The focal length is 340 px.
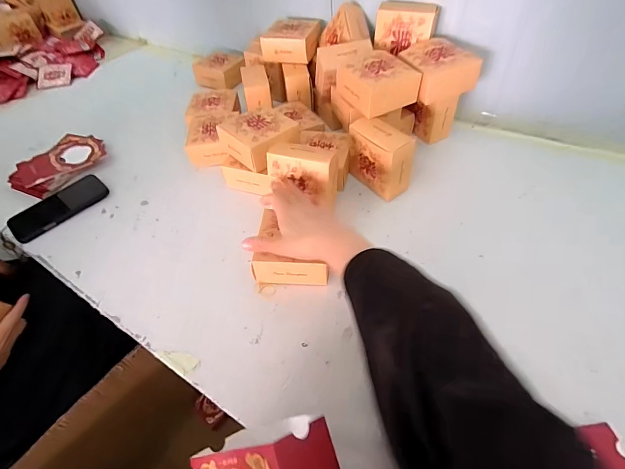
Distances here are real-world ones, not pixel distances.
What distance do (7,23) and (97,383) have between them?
4.081 ft

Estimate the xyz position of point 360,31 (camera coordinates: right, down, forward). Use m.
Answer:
(0.094, -0.398, 0.673)

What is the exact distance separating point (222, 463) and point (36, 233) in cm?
55.2

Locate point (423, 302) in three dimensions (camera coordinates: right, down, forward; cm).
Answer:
(8.8, 5.4, 27.1)

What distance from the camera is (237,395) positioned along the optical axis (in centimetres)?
40.0

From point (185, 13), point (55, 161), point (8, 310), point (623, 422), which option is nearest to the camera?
point (623, 422)

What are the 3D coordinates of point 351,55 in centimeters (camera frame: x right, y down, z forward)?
(7.2, -33.1, 63.8)

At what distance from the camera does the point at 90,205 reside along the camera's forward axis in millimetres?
642

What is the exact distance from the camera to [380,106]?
0.586 metres

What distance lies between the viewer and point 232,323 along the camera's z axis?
0.463m

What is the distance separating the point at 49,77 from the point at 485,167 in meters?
1.197

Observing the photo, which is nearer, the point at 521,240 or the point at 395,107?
the point at 521,240

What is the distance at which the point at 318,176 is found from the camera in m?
0.505

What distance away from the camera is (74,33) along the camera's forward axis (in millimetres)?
1202

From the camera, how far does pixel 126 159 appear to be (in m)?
0.722

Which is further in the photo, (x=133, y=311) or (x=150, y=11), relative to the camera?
(x=150, y=11)

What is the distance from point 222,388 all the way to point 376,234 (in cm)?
30.6

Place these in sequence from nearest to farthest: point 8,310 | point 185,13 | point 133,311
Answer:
1. point 133,311
2. point 8,310
3. point 185,13

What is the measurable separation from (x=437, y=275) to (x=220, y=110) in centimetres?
55.3

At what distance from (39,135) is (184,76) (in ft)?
1.307

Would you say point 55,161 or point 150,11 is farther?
point 150,11

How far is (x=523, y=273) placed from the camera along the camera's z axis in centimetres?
48.2

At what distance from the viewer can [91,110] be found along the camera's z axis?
0.875 meters
